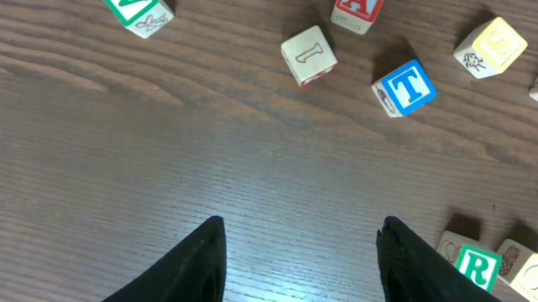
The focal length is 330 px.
**Distance between end-effector fingertips and the block at 138,7?**
~203 millimeters

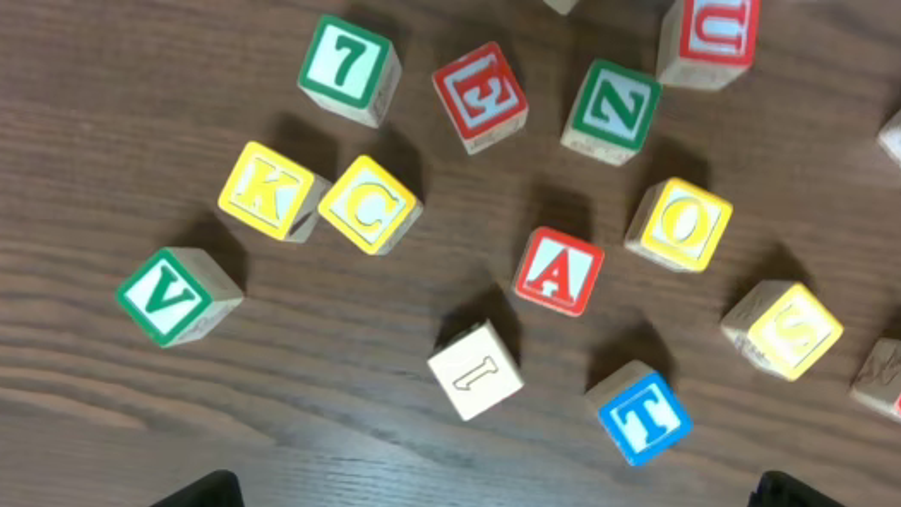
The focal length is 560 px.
**Distance between end-effector fingertips and the wooden cube at 783,331?**
~181 millimeters

